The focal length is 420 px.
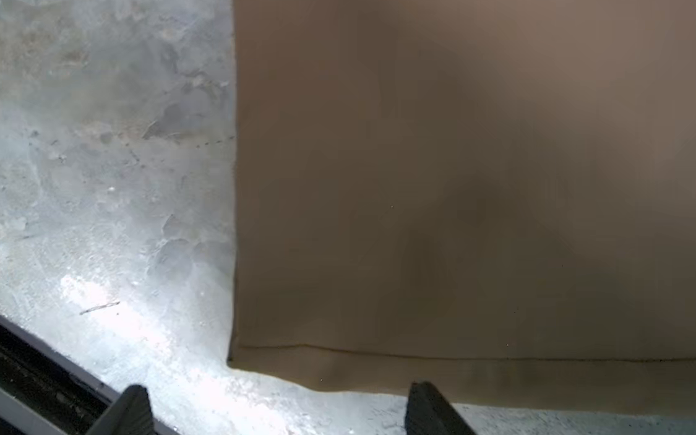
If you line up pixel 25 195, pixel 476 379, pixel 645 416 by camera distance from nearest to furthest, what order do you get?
pixel 25 195 → pixel 476 379 → pixel 645 416

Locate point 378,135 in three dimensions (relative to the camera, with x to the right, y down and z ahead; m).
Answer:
(0.012, -0.034, 0.186)

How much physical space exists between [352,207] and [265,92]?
0.059 meters

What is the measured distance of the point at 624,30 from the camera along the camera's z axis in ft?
0.716

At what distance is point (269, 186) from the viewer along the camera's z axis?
173 mm

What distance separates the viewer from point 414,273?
19.2 centimetres

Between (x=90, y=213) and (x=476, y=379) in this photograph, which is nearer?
(x=90, y=213)

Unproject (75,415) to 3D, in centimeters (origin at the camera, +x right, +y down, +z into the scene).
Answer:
(-11.0, 7.5, 15.8)

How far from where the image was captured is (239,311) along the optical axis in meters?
0.172

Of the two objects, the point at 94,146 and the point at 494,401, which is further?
the point at 494,401

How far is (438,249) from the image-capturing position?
0.195 metres

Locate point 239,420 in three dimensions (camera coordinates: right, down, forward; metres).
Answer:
(-0.046, 0.077, 0.174)

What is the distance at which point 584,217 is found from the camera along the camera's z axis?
0.698 ft

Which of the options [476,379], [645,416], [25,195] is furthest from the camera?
[645,416]

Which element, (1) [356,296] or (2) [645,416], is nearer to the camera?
(1) [356,296]

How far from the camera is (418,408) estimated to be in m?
0.102

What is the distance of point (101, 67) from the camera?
151 mm

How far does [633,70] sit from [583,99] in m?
0.029

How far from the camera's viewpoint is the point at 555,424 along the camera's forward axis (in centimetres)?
21.6

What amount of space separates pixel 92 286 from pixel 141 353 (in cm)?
3.3

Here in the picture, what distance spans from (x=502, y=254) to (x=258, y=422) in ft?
0.409

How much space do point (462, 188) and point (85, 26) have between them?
0.570 ft

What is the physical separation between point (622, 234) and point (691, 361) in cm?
6.0
